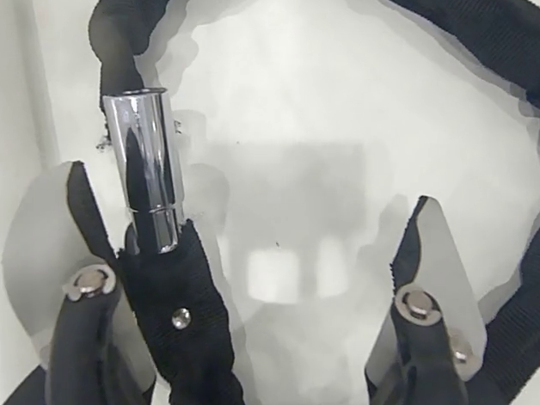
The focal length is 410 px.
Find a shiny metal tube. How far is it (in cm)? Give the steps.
Location: (141, 124)
Endpoints: (134, 91), (164, 252)
Size in pixels = √((164 - 134)² + (252 - 91)²) = 164 px
Real size ≈ 4.8 cm
Depth = focal length · real size / size in pixels = 410 · 4.8 / 164 = 12.0 cm
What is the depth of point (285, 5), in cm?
16.1
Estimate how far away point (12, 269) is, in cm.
8.9
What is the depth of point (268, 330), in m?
0.148
